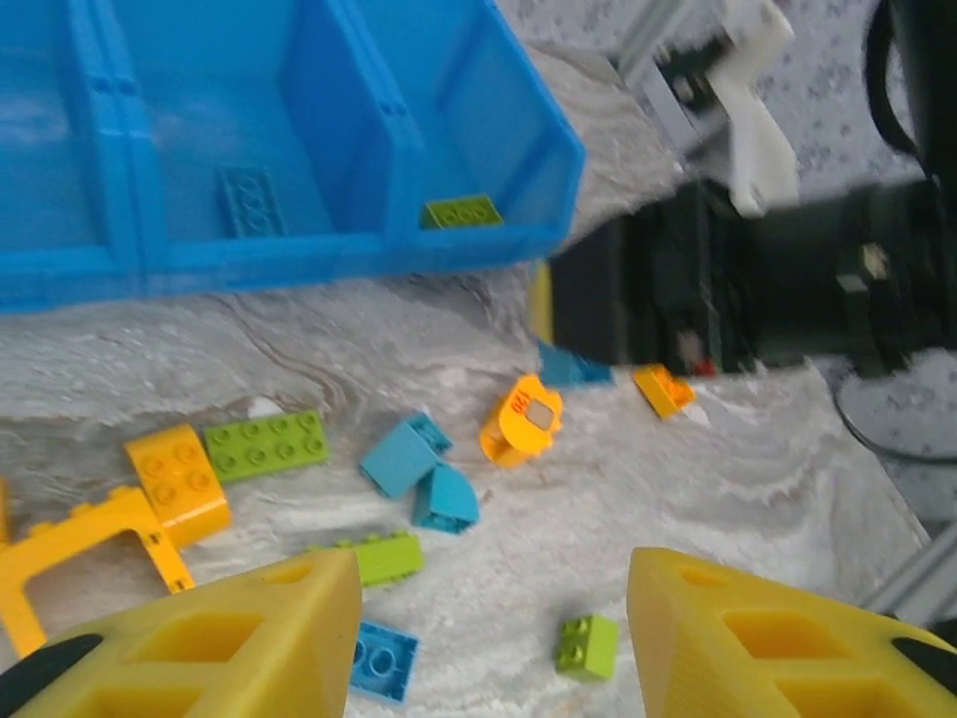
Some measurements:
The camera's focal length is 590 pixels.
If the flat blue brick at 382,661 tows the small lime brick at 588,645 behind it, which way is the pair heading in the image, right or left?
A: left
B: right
A
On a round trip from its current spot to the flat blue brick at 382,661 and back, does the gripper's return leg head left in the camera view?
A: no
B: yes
A
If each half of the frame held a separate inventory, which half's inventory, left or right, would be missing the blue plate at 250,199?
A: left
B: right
B
